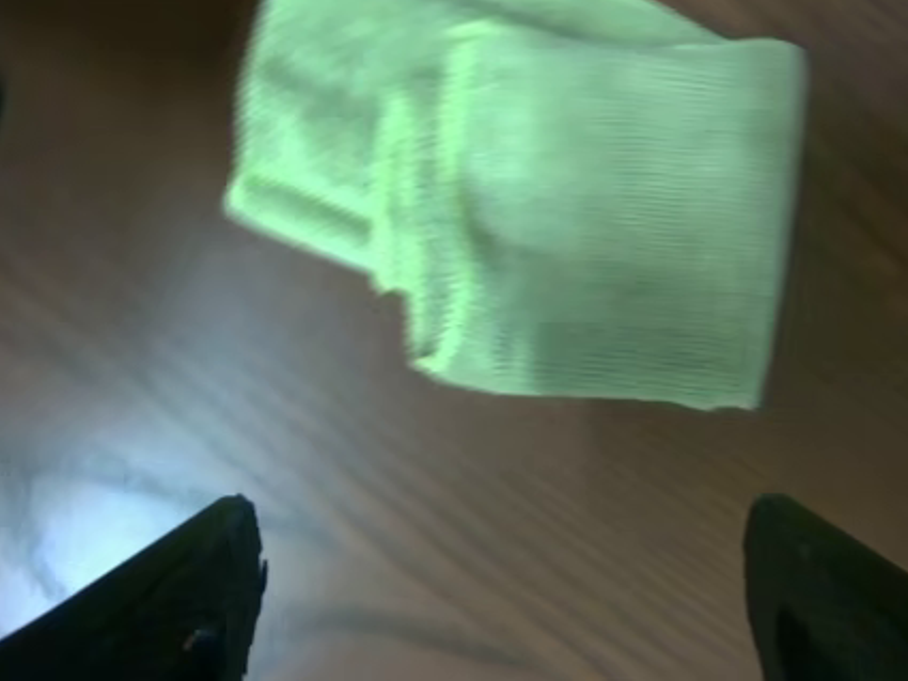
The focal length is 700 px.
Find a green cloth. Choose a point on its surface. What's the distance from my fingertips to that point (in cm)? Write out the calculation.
Where the fingertips would meet: pixel (492, 548), depth ≈ 9.5 cm
Green cloth: pixel (522, 146), depth ≈ 20.7 cm
Forward = object depth − fingertip depth = 20.7 − 9.5 = 11.2 cm
Right of the fingertips ≈ 0.9 cm
Down from the fingertips ≈ -7.9 cm
Distance = √(forward² + right² + down²) = √(11.2² + 0.9² + (-7.9)²) = 13.7 cm
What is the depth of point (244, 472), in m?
0.226
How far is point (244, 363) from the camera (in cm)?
22.7
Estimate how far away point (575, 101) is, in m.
0.206
